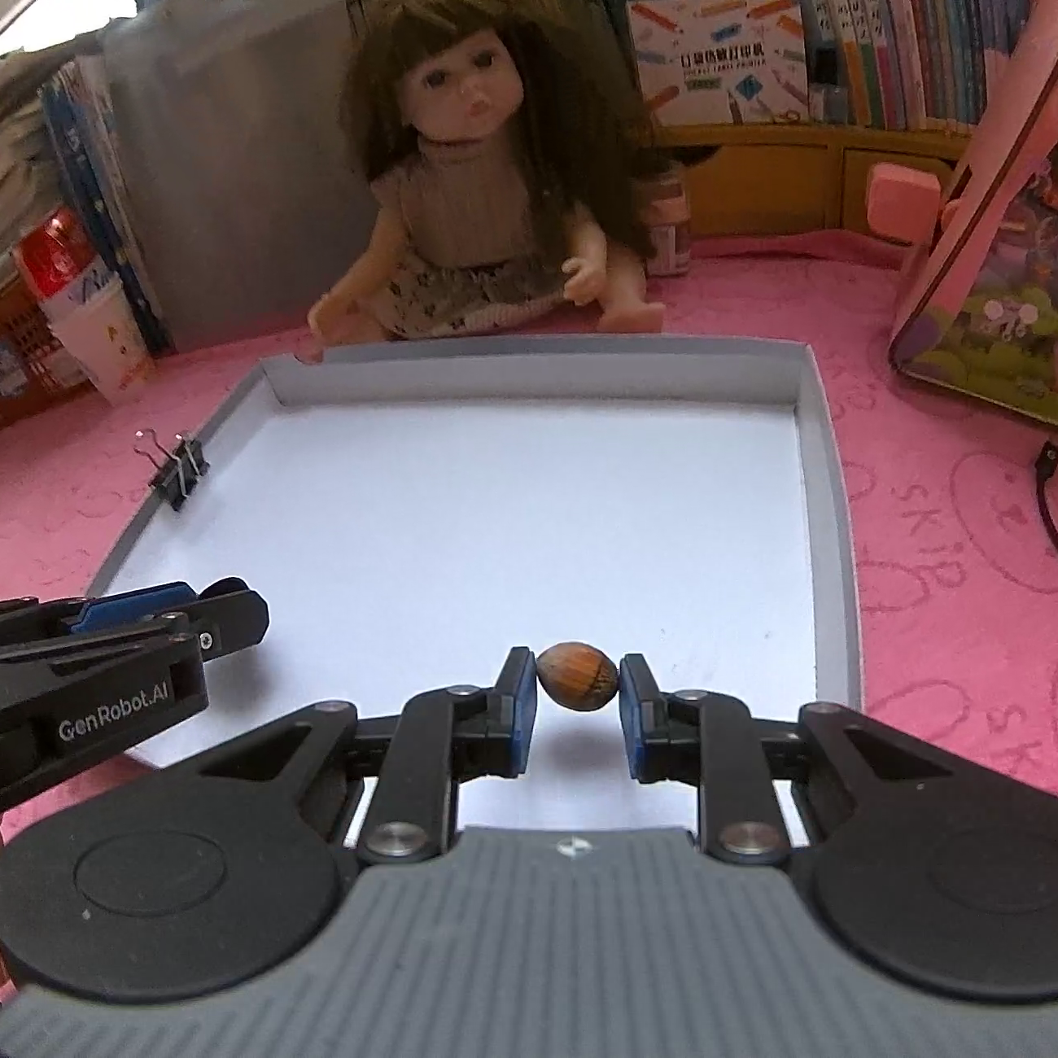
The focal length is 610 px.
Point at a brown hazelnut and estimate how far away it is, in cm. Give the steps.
Pixel: (577, 688)
Opposite edges: (577, 641), (577, 711)
Apparent size = 711 − 641 = 70 px
Real size ≈ 1.7 cm
Distance = focal length × real size / apparent size = 610 × 1.7 / 70 = 14.8 cm
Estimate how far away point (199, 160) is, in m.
0.347
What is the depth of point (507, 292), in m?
0.347
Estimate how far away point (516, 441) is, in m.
0.278
